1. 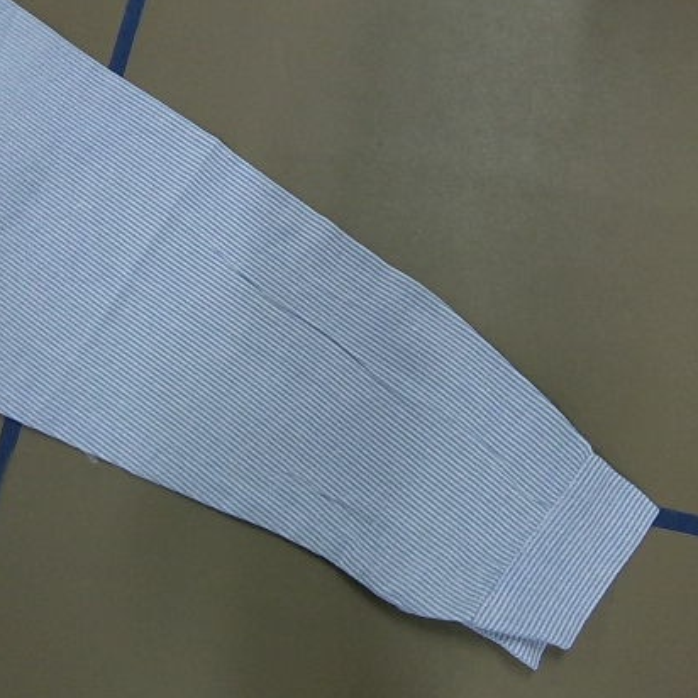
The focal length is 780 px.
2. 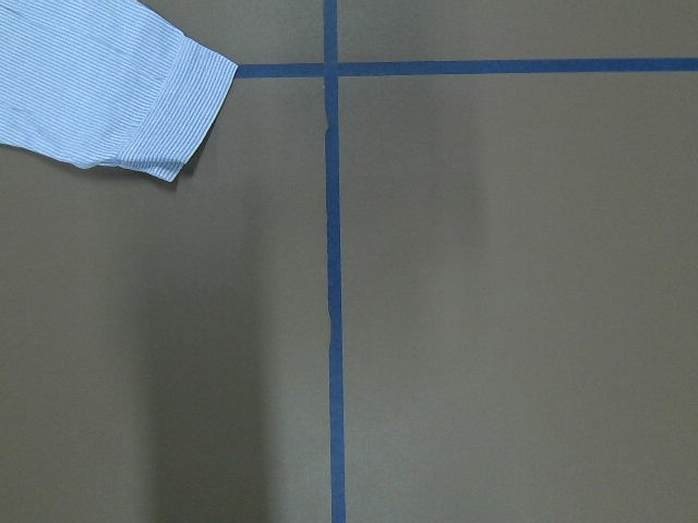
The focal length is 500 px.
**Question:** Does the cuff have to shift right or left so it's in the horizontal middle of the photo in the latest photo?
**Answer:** Right

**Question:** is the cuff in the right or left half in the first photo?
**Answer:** Right

